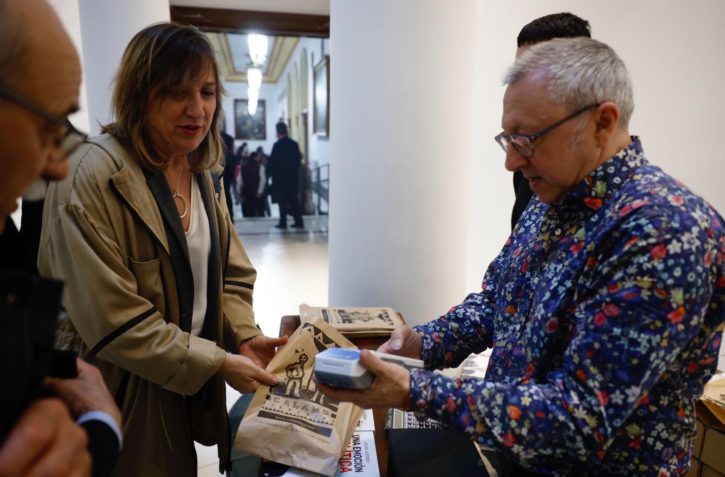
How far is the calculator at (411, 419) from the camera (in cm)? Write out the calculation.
Endpoints: (385, 425), (438, 423)
Actual span ≈ 17.8 cm
Span in the image = √((438 − 385)² + (425 − 423)²) = 53 px
Focal length ≈ 490 px
Distance from the camera = focal length × actual span ÷ span in the image = 490 × 17.8 ÷ 53 = 164.6 cm
